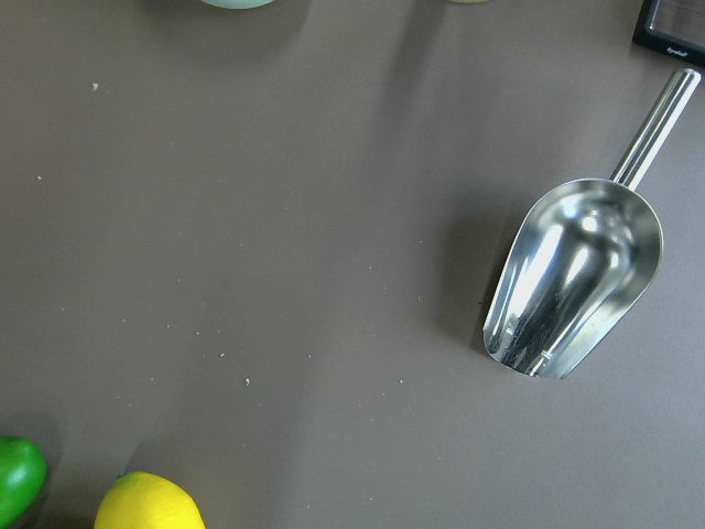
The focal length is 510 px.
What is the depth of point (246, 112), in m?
0.40
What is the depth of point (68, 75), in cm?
39.7
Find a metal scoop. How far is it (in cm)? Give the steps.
Location: (584, 258)
Edge pixels: (562, 185), (656, 269)
Size in the image = √((656 − 562)² + (269 − 185)²) = 126 px
Physical size ≈ 8.6 cm
Distance from the camera = focal length × physical size ÷ size in the image = 510 × 8.6 ÷ 126 = 34.8 cm
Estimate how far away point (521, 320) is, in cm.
37.1
